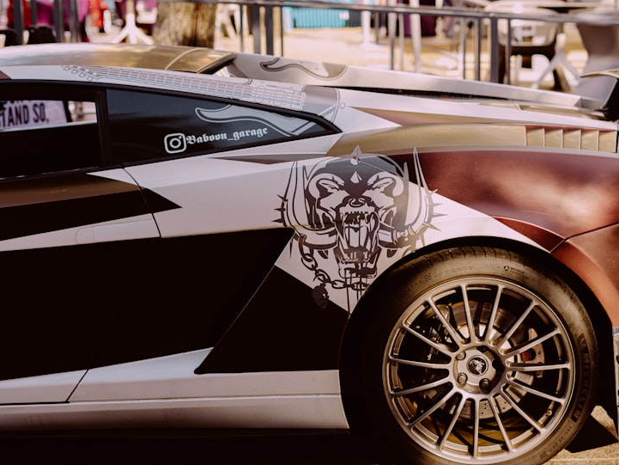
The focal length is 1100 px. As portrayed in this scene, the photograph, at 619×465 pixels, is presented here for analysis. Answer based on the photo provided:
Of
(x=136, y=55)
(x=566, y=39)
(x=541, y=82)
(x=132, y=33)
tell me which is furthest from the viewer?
(x=132, y=33)

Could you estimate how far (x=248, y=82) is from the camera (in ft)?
12.3

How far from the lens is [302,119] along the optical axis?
3552mm

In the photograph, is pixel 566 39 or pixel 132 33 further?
pixel 132 33

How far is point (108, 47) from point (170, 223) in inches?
44.3

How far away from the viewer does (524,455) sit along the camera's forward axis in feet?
11.4

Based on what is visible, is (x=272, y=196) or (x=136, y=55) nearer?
(x=272, y=196)

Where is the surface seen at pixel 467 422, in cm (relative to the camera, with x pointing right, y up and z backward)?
(51, -61, -353)

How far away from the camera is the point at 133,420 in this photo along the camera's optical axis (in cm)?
347

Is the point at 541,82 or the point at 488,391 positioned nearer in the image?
the point at 488,391

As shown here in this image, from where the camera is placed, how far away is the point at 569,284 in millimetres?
3395

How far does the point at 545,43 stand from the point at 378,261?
8.29 meters

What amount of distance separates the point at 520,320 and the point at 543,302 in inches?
3.5

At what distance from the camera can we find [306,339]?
133 inches

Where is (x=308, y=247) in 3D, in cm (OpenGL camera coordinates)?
(0, -4, -334)

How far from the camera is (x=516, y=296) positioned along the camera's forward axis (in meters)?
3.37

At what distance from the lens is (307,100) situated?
3659mm

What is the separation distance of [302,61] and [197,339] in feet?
5.23

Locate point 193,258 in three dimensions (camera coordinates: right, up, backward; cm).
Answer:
(-35, -8, -334)

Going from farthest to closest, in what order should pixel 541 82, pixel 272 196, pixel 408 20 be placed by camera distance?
pixel 408 20 > pixel 541 82 > pixel 272 196

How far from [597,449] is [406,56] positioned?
40.8 ft

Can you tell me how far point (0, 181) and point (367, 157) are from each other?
3.75 ft

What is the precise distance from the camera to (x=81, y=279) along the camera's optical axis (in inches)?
133
